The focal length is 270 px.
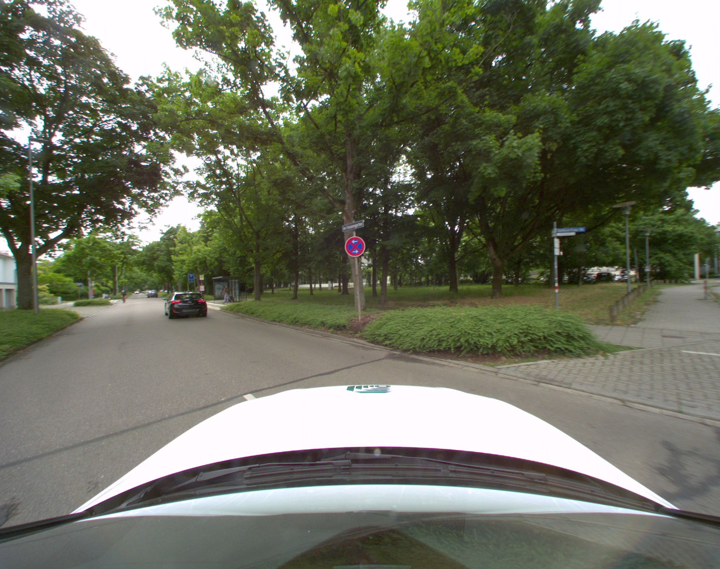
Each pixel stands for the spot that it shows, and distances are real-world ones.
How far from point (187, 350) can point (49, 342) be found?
6840 millimetres

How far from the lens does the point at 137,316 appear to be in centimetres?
1761

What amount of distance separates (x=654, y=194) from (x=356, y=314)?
38.0 ft

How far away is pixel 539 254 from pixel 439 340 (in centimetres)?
2474

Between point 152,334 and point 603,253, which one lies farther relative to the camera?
point 603,253

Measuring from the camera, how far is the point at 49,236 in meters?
14.7

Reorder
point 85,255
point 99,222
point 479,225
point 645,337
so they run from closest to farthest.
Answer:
point 645,337 → point 479,225 → point 99,222 → point 85,255

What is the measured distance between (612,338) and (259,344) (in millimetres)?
8712

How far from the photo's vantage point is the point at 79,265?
31.5 metres

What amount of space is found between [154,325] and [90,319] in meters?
8.05

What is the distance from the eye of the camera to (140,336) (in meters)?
9.55

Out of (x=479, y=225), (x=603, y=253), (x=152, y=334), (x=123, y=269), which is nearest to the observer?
(x=152, y=334)

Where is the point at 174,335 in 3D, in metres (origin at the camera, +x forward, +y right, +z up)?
(9.38, -6.65, -1.80)

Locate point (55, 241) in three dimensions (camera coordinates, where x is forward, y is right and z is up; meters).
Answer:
(14.40, -16.52, 2.18)

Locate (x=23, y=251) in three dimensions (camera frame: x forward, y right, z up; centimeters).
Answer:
(1366, -1731, 157)

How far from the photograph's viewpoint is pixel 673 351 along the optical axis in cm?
506

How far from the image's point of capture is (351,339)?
7600mm

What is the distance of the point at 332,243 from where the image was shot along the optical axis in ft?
54.3

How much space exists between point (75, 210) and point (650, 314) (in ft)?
82.5

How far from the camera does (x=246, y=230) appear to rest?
55.5ft

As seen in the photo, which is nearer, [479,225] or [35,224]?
[479,225]

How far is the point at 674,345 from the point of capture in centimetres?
545

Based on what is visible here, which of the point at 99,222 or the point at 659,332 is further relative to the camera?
the point at 99,222
